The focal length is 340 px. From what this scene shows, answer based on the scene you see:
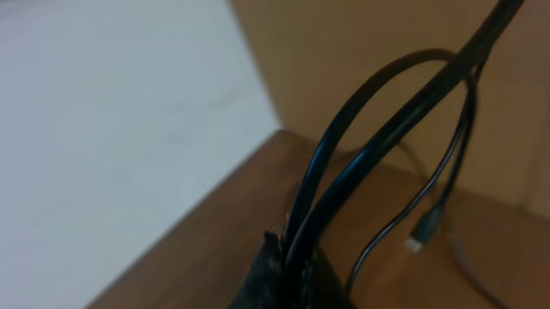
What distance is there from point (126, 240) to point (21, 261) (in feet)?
0.409

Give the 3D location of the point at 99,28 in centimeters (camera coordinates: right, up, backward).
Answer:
(-20.9, 15.0, -39.7)

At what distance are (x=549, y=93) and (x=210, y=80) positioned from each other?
0.424m

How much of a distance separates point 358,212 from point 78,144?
1.231 feet

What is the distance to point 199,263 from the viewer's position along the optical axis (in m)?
0.487

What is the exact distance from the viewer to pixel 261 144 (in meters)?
0.644

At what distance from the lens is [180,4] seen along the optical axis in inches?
17.95

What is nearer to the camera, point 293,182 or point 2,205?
point 2,205

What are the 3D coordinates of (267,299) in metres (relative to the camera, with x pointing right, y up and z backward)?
(-0.001, -0.028, -0.066)

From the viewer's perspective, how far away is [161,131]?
49.1 cm

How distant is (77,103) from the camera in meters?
0.404

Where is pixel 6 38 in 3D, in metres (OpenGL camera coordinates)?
(-0.274, 0.119, -0.343)

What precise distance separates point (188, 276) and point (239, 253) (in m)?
0.077

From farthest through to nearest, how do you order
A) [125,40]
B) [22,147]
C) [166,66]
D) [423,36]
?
[166,66], [125,40], [22,147], [423,36]

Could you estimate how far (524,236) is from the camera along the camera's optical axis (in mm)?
374

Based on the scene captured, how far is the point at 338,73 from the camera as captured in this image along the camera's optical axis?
0.455 metres

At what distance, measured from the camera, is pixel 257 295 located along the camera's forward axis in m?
0.068

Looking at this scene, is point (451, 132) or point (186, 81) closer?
point (451, 132)

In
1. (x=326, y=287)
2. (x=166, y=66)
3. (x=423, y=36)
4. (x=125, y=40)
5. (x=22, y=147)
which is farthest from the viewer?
(x=166, y=66)

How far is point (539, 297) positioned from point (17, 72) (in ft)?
1.911

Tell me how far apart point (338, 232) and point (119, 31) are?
38.1 centimetres

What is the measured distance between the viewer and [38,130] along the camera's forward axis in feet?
1.263
